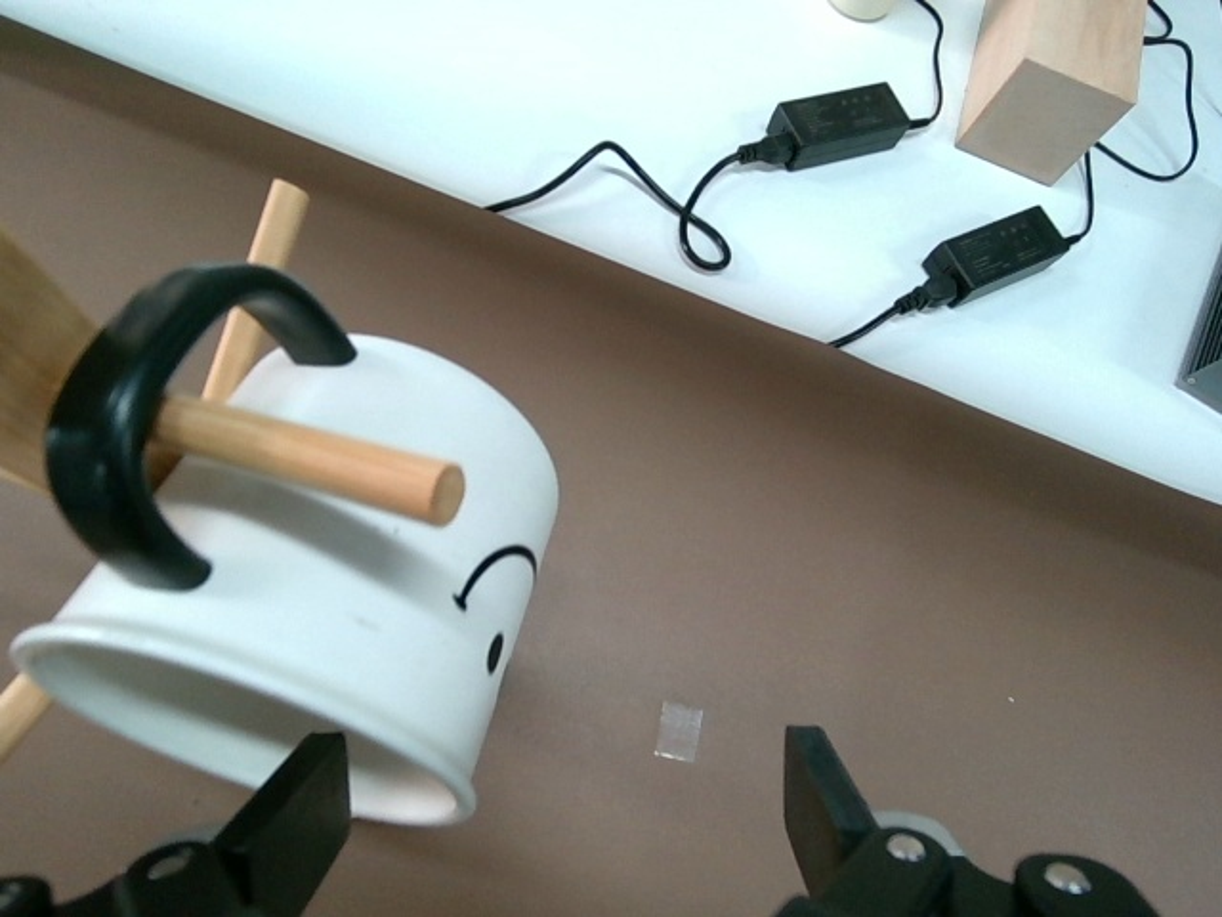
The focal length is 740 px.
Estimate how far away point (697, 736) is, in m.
0.423
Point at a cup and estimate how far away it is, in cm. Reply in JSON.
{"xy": [323, 591], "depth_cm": 13.1}
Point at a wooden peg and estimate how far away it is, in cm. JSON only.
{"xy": [316, 455], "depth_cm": 10.9}
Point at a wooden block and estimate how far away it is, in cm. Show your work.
Location: (1053, 85)
Edges: (971, 72), (1135, 99)
Size in pixels = sqrt((1135 - 971)**2 + (99 - 72)**2) = 166 px
True size ~ 13.3 cm
Distance from the camera = focal length * true size / size in pixels = 740 * 13.3 / 166 = 59.3 cm
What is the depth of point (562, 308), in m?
0.501
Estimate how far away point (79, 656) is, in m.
0.148
